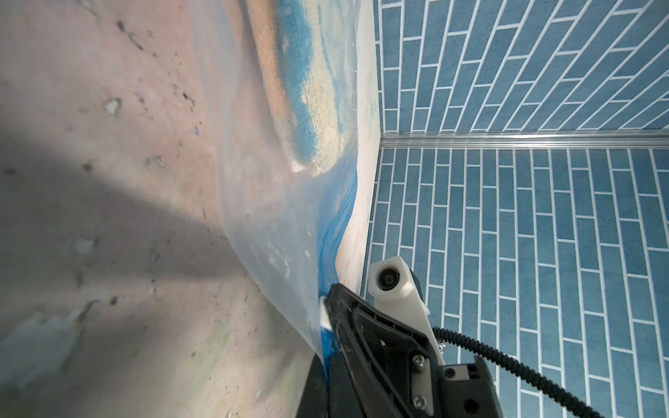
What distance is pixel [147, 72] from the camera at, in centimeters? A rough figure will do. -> about 7 cm
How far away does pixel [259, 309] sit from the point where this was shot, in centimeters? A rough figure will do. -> about 14 cm
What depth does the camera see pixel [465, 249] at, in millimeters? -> about 628 mm
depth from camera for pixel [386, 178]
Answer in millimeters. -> about 736 mm
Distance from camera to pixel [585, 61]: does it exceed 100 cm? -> nope
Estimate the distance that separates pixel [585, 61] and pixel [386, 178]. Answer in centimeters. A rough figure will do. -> about 45 cm
